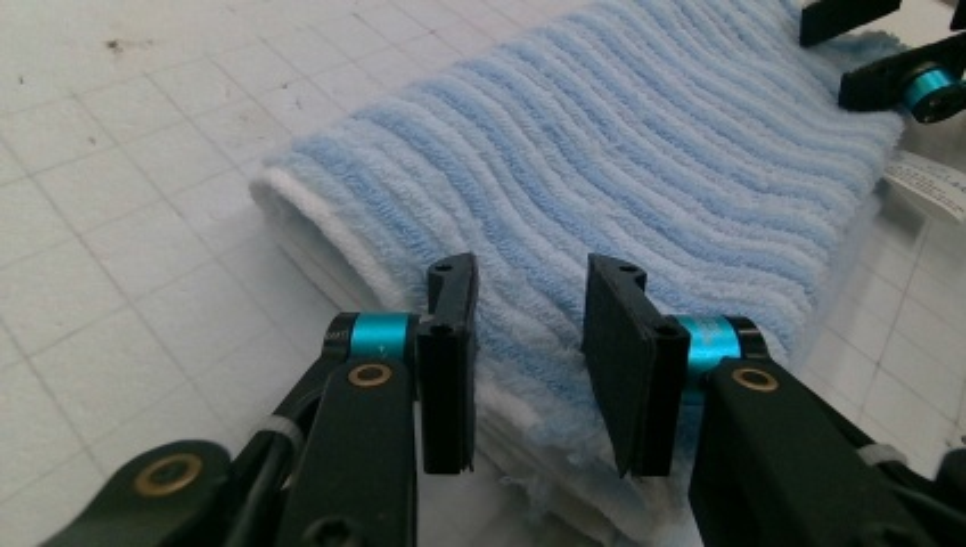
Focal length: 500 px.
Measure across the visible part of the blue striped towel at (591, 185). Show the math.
True size ≈ 12.7 cm
Opposite edges: (422, 82), (811, 320)
Size in pixels = √((811 − 422)² + (320 − 82)²) = 456 px
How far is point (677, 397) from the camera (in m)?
0.07
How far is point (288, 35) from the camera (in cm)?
17.7
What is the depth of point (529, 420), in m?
0.09
